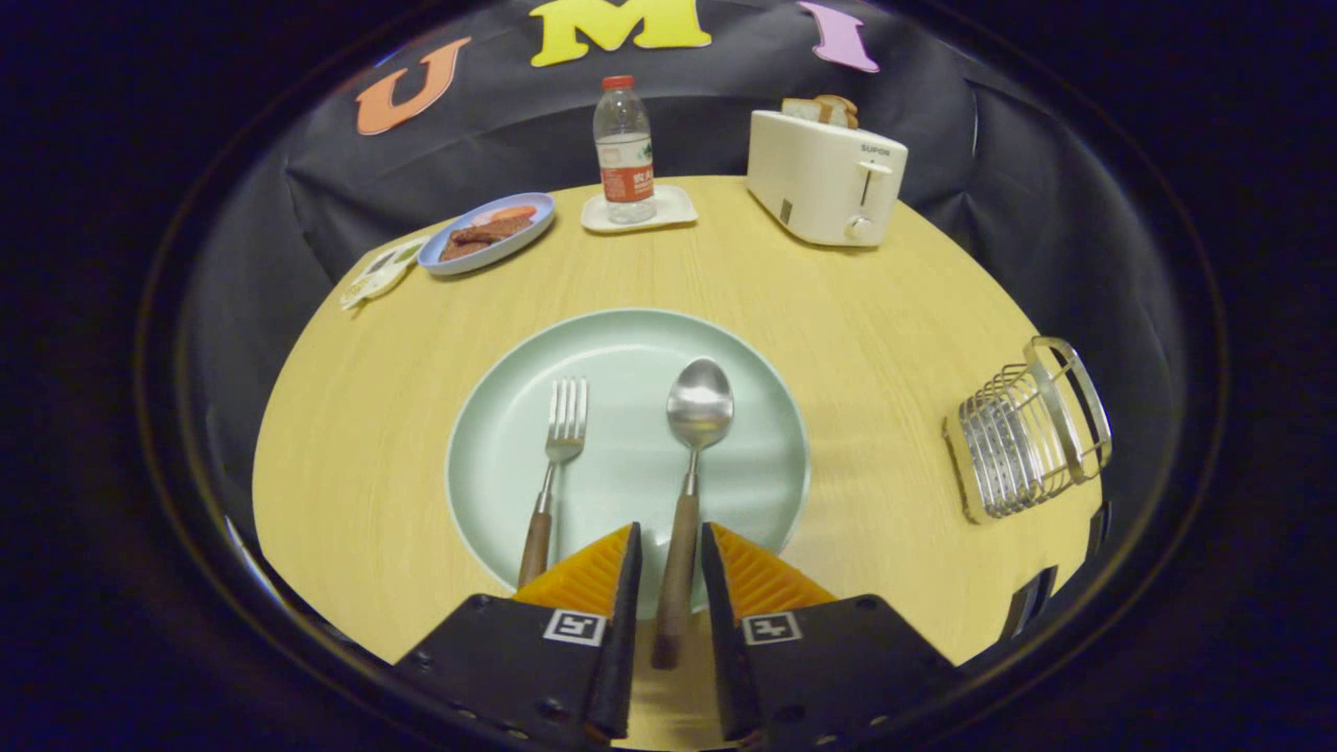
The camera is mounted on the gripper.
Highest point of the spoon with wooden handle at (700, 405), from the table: 0.045 m.
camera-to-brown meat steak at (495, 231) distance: 0.336 m.
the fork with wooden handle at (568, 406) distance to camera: 0.209 m.
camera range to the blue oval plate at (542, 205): 0.386 m.
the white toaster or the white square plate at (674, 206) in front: The white toaster.
